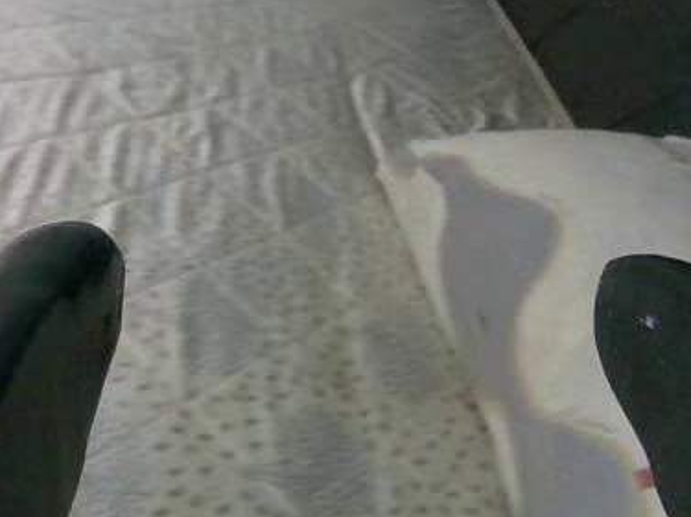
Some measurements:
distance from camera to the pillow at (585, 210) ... 56.1 centimeters
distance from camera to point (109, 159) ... 64.9 centimeters
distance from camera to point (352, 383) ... 55.8 centimeters
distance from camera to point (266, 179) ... 70.4 centimeters
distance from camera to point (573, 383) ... 46.4 centimeters
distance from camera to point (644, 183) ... 59.1 centimeters
